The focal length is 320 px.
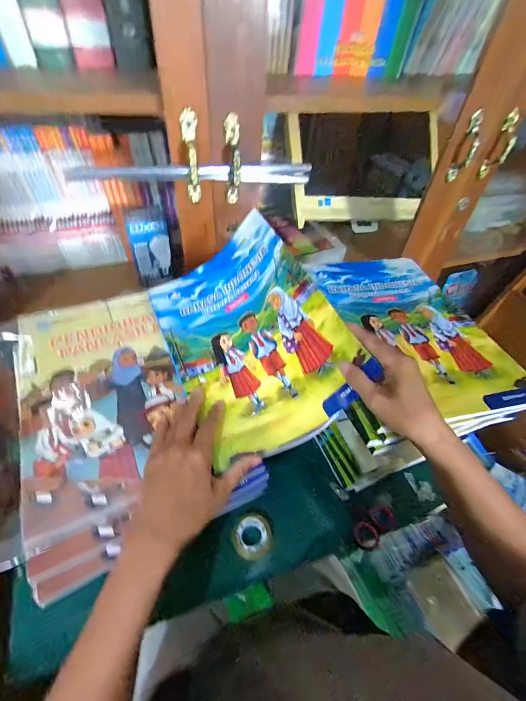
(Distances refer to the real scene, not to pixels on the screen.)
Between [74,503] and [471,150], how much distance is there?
769 millimetres

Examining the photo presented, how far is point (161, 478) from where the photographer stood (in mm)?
272

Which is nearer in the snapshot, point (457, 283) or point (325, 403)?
point (325, 403)

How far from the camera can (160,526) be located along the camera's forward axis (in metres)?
0.251

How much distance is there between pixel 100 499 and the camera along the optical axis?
28.4 cm

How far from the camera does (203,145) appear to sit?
436 mm

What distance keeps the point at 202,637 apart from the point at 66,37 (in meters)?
0.876

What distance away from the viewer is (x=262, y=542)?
38.1 centimetres

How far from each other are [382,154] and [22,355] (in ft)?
4.124

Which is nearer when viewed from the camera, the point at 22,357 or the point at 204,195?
the point at 22,357

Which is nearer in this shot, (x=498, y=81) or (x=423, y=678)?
(x=423, y=678)

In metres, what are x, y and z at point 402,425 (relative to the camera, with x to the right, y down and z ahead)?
(0.118, 0.063, 0.270)

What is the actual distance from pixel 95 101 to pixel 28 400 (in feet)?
1.641

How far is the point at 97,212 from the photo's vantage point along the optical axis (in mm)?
647

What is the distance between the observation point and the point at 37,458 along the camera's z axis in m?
0.304

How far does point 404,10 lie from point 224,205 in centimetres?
47.1

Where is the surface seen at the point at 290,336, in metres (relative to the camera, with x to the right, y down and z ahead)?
(0.032, -0.016, 0.375)

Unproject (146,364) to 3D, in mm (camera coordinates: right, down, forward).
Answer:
(-145, 17, 394)

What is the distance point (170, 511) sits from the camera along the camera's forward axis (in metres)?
0.254

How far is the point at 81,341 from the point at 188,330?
13.9 cm

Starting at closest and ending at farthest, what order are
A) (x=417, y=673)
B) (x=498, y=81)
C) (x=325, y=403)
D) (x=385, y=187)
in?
1. (x=325, y=403)
2. (x=417, y=673)
3. (x=498, y=81)
4. (x=385, y=187)

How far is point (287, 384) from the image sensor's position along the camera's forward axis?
357 millimetres

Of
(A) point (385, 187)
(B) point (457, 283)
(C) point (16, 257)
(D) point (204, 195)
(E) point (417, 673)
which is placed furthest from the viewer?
(A) point (385, 187)
